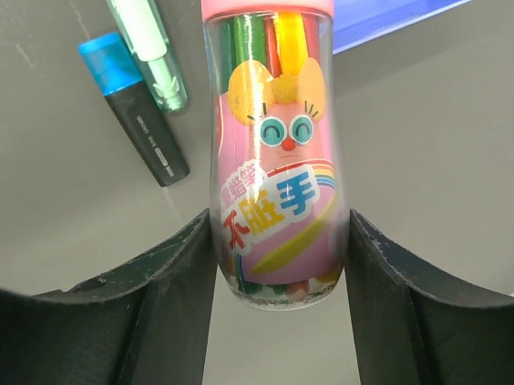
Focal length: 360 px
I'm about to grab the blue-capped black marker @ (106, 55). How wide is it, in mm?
26 mm.
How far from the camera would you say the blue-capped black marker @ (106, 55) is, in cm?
21.8 cm.
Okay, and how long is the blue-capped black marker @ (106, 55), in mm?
103 mm.
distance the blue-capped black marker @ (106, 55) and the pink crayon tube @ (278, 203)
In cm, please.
17.6 cm.
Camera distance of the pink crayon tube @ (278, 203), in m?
0.107 m.
